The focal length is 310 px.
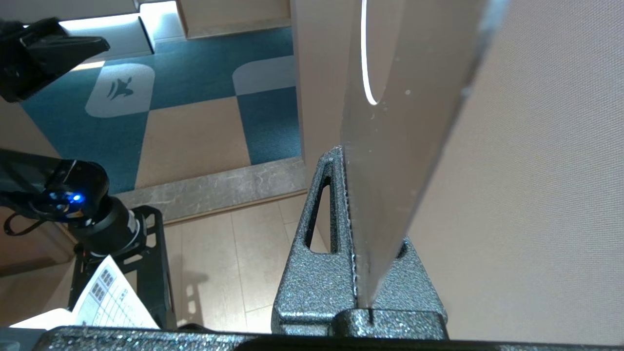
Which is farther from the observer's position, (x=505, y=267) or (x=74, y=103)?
(x=74, y=103)

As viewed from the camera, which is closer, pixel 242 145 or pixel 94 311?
pixel 94 311

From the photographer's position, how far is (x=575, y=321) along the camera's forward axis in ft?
0.836

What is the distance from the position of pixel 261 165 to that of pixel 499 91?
128.9 centimetres

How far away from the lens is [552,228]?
253mm

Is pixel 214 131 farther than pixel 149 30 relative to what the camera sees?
No

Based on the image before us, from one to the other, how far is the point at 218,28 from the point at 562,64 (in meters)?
3.044

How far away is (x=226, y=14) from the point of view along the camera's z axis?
9.097 feet

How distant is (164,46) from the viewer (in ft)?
8.731

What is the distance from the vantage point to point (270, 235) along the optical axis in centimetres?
122.4

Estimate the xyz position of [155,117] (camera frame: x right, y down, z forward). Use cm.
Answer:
(-94.0, -36.0, 187.7)

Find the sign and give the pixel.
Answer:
(390,146)

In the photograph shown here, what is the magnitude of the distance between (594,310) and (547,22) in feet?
0.709

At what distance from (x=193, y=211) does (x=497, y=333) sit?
1192mm

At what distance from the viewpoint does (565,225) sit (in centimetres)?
24.2

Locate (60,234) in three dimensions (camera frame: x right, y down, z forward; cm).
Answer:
(-95.6, 21.7, 118.9)

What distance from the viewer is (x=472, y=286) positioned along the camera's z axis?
1.228ft

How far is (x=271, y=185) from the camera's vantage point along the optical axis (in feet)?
4.589
